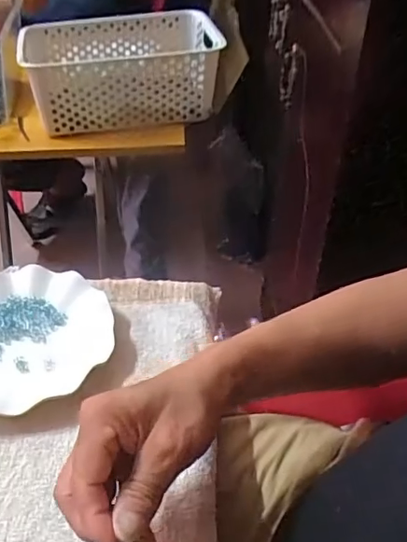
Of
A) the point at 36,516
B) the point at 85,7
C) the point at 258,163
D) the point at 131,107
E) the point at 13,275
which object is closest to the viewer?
the point at 36,516

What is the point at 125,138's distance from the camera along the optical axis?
0.87m

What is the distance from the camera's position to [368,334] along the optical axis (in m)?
0.43

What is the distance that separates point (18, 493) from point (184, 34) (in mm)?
892

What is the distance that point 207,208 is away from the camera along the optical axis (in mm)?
1323

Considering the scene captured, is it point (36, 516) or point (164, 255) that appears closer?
point (36, 516)

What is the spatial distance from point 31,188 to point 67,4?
47.2 cm

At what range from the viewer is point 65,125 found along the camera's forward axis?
85.1 centimetres

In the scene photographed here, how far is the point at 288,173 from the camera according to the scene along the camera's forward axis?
133.8 centimetres

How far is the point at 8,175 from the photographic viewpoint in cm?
122.8

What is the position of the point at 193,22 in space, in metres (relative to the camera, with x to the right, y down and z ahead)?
(-0.021, -0.433, 0.999)

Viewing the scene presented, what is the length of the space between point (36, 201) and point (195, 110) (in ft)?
2.10

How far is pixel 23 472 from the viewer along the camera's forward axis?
38.5 cm

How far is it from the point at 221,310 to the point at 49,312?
1.01m

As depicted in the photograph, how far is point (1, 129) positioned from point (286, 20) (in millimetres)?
671

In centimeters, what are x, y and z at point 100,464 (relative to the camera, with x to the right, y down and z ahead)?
(-5.8, 10.9, 28.8)

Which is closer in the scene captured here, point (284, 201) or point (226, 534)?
point (226, 534)

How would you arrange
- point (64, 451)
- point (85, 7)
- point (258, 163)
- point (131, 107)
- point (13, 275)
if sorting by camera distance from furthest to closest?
point (85, 7) → point (258, 163) → point (131, 107) → point (13, 275) → point (64, 451)

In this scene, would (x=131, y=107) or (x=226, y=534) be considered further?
(x=131, y=107)

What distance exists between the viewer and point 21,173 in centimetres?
124.9

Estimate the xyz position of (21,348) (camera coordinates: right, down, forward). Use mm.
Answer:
(-172, 73, 485)

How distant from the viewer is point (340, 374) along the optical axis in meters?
0.43

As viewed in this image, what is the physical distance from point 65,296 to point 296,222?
1.00 m
